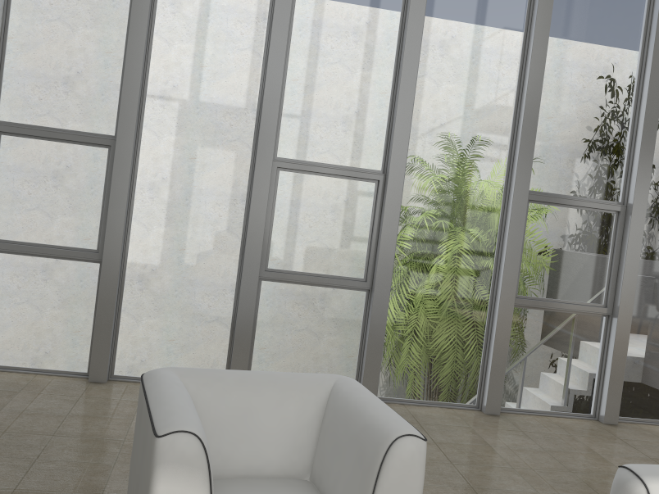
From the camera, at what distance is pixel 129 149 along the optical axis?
15.5 feet

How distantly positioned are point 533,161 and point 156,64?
108 inches

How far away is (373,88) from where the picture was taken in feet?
16.6

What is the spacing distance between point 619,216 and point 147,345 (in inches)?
138

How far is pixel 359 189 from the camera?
5.08 m

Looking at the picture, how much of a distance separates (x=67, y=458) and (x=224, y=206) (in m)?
2.02

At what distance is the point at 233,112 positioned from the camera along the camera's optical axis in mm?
4924

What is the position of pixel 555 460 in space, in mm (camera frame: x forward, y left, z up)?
(4370, -1346, -1273)

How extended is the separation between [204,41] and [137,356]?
2.18 metres

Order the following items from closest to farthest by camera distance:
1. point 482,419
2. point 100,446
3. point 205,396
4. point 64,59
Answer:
point 205,396
point 100,446
point 64,59
point 482,419

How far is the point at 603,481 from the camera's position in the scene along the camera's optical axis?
411cm

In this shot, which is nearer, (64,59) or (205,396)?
(205,396)

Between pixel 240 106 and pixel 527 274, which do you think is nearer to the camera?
pixel 240 106

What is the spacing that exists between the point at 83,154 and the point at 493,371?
10.5ft

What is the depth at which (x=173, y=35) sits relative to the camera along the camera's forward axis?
4830 mm

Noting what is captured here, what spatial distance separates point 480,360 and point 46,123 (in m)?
3.42

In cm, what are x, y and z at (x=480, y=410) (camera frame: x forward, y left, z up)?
(530, -110, -119)

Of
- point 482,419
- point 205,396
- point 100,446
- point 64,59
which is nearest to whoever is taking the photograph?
point 205,396

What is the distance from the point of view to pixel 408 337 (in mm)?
5219

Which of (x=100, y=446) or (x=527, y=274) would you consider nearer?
(x=100, y=446)

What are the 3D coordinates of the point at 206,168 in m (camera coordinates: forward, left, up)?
(4.93, 0.83, 0.54)

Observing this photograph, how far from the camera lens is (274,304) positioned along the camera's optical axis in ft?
16.6

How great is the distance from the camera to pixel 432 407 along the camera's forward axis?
206 inches
